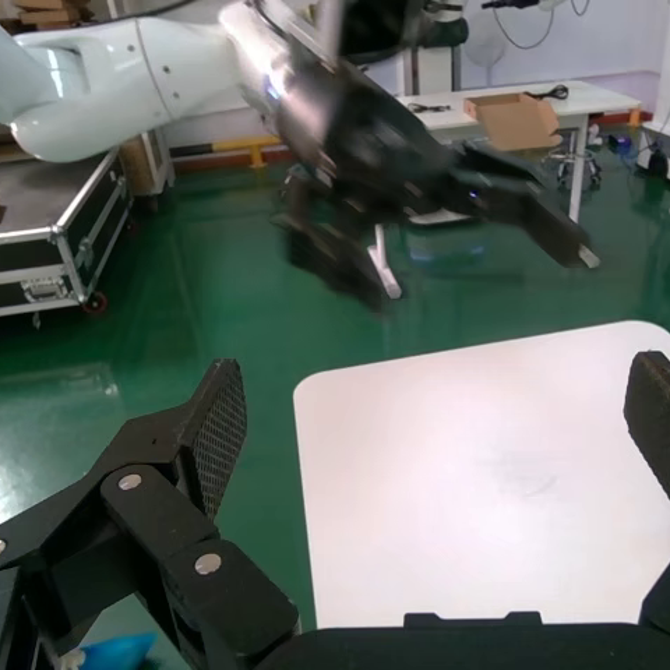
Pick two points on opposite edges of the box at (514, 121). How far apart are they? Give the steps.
Actual size: about 28.6 cm
Edge pixels: (482, 125), (557, 117)
Size in pixels = sqrt((557 - 482)^2 + (125 - 117)^2) = 75 px
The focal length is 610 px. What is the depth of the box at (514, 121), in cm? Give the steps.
Distance from the camera = focal length * actual size / size in pixels = 610 * 28.6 / 75 = 232.6 cm
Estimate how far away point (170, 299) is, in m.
2.670
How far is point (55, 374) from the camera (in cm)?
222.6
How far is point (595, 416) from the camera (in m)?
0.810
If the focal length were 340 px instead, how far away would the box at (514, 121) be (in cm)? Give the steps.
Distance from the camera = focal length * actual size / size in pixels = 340 * 28.6 / 75 = 129.7 cm
